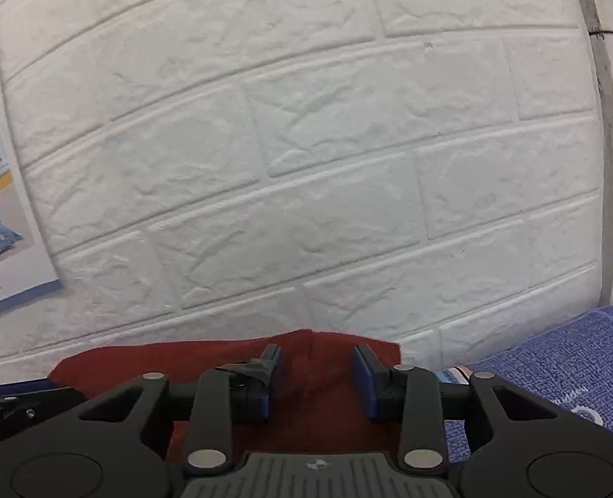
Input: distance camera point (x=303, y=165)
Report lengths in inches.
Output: About 8.9 in from the camera.
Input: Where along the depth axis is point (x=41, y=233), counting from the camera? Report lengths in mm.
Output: Close to 228 mm.
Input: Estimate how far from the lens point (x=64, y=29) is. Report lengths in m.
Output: I'd say 0.175 m.
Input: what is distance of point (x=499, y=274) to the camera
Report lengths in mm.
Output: It's about 262 mm away.
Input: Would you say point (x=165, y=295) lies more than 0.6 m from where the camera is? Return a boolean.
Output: false
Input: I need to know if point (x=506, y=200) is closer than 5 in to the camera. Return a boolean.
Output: false
